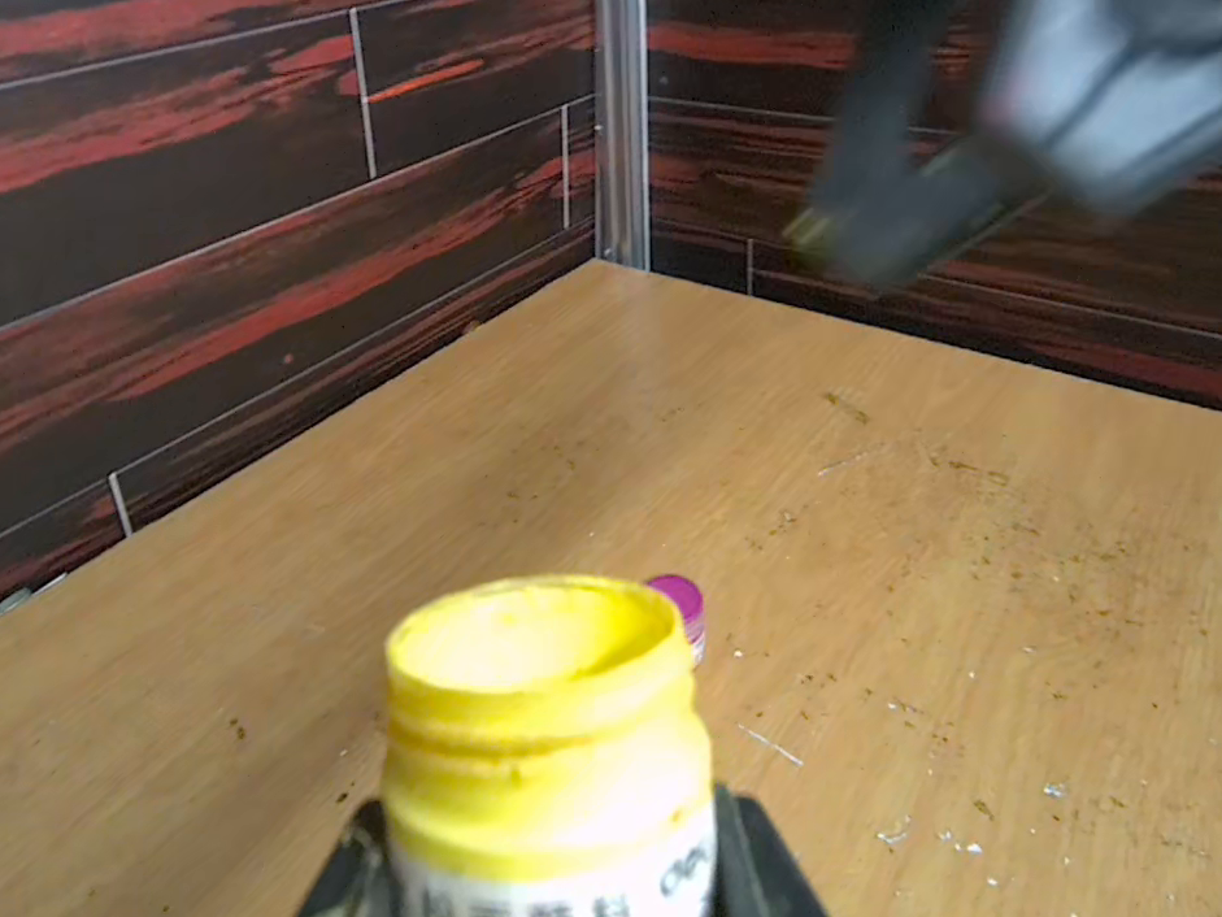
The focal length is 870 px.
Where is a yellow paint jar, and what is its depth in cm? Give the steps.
Pixel: (551, 746)
Opposite edges: (389, 838), (714, 822)
Size in pixels = √((714 - 389)² + (838 - 822)²) = 325 px
Actual size ≈ 2.9 cm
Distance = focal length · actual size / size in pixels = 870 · 2.9 / 325 = 7.8 cm
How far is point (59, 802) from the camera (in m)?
0.381
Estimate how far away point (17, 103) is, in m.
0.434
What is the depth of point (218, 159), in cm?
52.7
